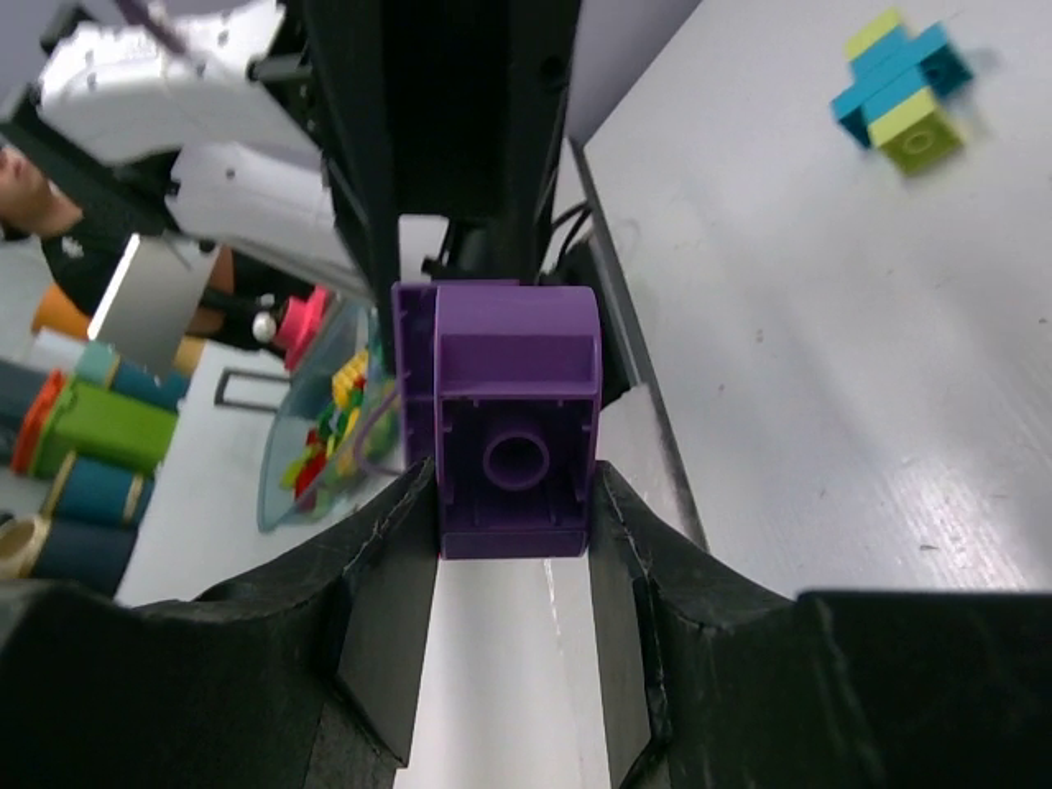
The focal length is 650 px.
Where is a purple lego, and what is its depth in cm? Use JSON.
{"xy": [513, 362], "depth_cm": 12.5}
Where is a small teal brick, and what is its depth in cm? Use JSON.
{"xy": [896, 40], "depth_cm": 35.6}
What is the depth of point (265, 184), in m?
0.461
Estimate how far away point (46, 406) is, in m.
2.106
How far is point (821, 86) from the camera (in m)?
0.442
